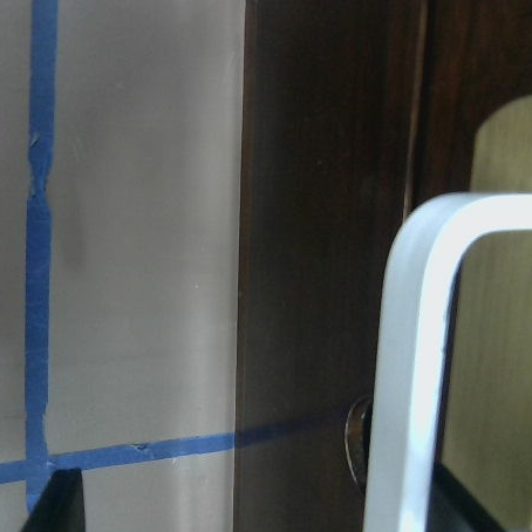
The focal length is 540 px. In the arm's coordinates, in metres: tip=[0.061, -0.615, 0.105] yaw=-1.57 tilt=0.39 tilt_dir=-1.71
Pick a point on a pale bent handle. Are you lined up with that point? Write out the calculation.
Pale bent handle: at (429, 246)
Going straight down, the gripper lands at: (141, 367)
Error right in the image ≈ 0.019 m
Error up in the image ≈ 0.072 m
Image right, in the arm's axes = (cos(yaw), sin(yaw)) = (cos(-1.57), sin(-1.57)) = (0.001, -1.000)
Image up, in the arm's axes = (-sin(yaw), cos(yaw)) = (1.000, 0.001)
Move = error right × image right + error up × image up = 0.019 × (0.001, -1.000) + 0.072 × (1.000, 0.001) = (0.072, -0.019) m
Goal = tip + move = (0.061, -0.615) + (0.072, -0.019) = (0.133, -0.634) m
Distance to move = √(0.072² + (-0.019)²) = 0.074 m
Lined up (within 0.02 m)? 0.074 ≥ 0.02, so no
